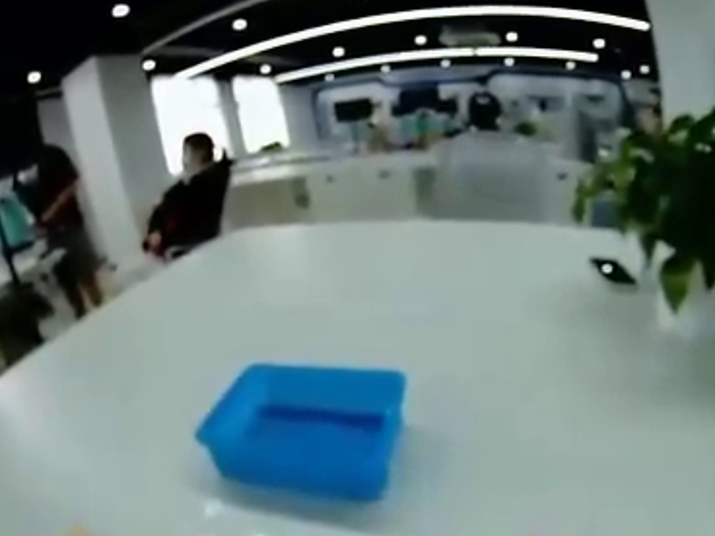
(1) Range to the spot at column 51, row 305, in feet? Format: JSON
Solution: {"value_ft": 6.3}
(2) What's the distance to the spot at column 179, row 55 from the camera position, in feet? Format: JSON
Solution: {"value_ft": 14.0}
(3) So how far away from us is the spot at column 511, row 531 in this picture, in feet? Format: JSON
Solution: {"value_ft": 0.8}
(4) For this photo, is the spot at column 614, row 511 or the spot at column 412, row 177 closer to the camera? Format: JSON
Solution: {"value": "spot at column 614, row 511"}
(5) Estimate the distance from the camera to the spot at column 175, row 249. (in feet) Format: JSON
Solution: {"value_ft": 6.0}
(6) I'd like the distance from the camera to the spot at column 612, row 389. (in feet) Format: JSON
Solution: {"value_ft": 1.3}
